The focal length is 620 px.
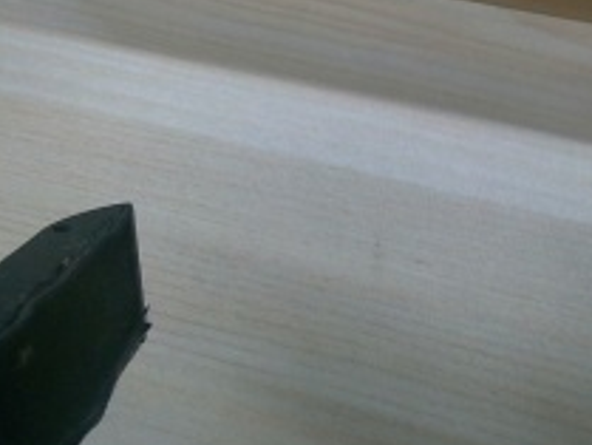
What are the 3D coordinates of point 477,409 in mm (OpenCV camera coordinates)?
(36, 37, 119)

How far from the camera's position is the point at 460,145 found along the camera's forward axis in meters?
0.142

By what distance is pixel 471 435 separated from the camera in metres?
0.118

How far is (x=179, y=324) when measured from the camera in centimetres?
13.5

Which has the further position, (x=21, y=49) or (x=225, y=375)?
(x=21, y=49)

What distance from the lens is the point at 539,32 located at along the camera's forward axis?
15.1cm

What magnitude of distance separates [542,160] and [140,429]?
0.104 metres

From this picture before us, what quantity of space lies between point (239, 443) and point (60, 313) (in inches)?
2.51

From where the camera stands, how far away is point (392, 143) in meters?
0.145

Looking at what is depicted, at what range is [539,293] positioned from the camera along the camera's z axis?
0.413 ft

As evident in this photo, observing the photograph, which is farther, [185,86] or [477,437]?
[185,86]

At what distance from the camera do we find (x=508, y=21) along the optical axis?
0.153 m

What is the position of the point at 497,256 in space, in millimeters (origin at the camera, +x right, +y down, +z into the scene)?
(44, 7, 130)

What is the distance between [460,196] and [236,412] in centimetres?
6.6

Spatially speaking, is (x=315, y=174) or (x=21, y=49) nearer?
(x=315, y=174)

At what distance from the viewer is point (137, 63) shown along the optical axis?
165 mm

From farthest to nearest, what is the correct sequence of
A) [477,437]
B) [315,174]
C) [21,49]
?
[21,49], [315,174], [477,437]

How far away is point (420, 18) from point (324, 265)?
0.072m

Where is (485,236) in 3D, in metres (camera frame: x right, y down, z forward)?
(0.042, 0.003, 0.132)

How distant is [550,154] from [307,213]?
0.058m

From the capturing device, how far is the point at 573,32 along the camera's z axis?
149 millimetres

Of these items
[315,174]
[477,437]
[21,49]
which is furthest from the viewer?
[21,49]
